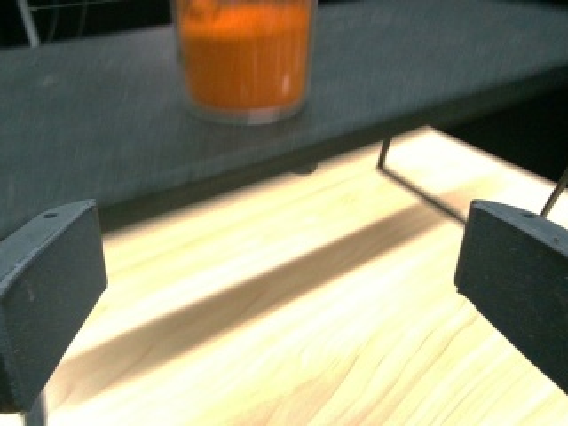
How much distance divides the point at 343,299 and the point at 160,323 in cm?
14.0

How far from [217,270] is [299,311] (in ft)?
0.249

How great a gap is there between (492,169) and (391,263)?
0.212 m

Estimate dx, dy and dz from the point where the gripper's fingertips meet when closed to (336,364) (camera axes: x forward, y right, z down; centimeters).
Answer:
(15.3, 3.5, 10.1)

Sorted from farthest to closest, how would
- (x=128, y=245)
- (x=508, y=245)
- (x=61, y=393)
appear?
(x=128, y=245) > (x=61, y=393) > (x=508, y=245)

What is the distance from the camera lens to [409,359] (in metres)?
0.272

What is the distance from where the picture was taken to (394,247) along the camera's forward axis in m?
0.353

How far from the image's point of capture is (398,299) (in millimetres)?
309

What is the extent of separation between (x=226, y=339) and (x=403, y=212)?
0.220m

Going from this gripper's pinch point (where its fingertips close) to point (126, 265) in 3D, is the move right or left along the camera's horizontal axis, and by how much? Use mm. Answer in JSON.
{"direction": "left", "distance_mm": 133}

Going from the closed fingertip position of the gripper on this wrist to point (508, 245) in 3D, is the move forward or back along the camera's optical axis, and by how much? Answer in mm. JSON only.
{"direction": "back", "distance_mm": 28}

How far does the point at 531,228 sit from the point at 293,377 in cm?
20.8

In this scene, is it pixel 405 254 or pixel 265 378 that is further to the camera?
pixel 405 254

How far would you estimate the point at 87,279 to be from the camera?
8.3 centimetres

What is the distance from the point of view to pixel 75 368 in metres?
0.244

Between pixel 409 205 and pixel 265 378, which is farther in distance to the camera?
pixel 409 205

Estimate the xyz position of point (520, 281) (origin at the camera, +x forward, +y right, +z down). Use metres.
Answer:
(0.082, 0.047, 0.014)

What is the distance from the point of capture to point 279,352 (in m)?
0.267

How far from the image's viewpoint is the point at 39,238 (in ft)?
0.223

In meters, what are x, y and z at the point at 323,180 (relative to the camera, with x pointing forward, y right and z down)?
(0.429, 0.043, -0.036)

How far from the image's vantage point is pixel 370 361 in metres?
0.269

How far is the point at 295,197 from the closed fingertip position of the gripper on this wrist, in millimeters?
290

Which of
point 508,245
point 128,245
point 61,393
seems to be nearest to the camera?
point 508,245

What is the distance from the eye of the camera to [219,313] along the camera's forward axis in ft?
0.942

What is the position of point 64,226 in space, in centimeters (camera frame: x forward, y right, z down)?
(7.3, -4.4, 0.3)

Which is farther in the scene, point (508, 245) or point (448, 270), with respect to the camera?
point (448, 270)

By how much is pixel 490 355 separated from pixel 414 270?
0.082 m
